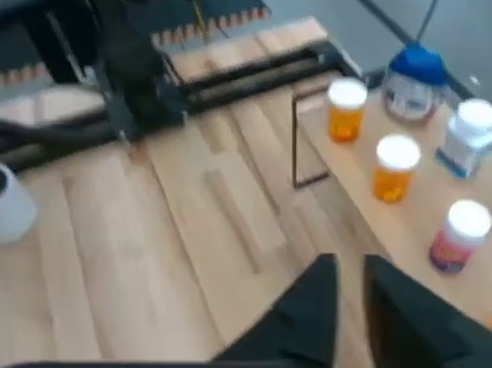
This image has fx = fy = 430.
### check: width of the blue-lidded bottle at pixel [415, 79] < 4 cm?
nope

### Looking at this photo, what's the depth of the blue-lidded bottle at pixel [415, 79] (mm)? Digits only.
504

